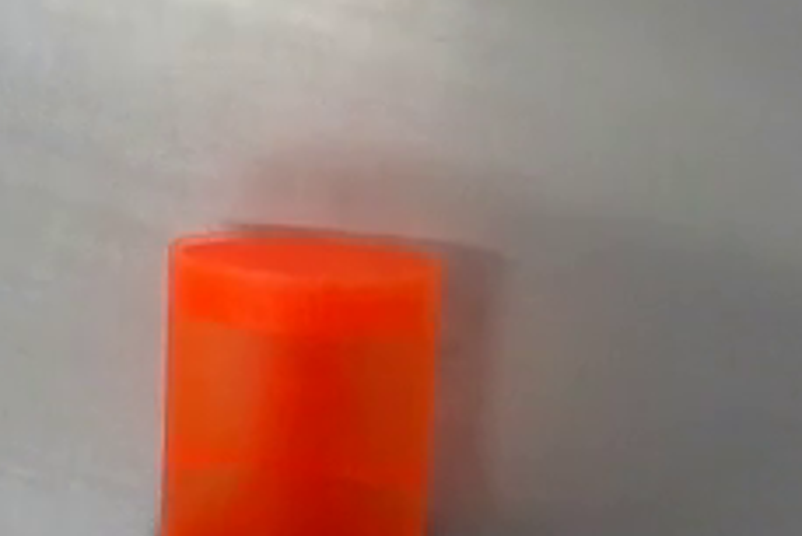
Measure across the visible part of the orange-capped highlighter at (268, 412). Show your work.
Real size ~ 2.6 cm
Edge pixels: (162, 409), (435, 418)
Size in pixels = sqrt((435 - 162)**2 + (418 - 409)**2) = 273 px
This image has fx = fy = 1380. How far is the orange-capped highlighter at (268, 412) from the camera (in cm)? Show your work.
Distance = focal length * real size / size in pixels = 1380 * 2.6 / 273 = 13.1 cm
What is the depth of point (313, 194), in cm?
13.8
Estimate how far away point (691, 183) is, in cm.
13.3
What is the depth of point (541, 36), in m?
0.130
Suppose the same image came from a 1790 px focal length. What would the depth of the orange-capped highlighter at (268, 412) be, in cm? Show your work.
Distance = focal length * real size / size in pixels = 1790 * 2.6 / 273 = 17.0 cm
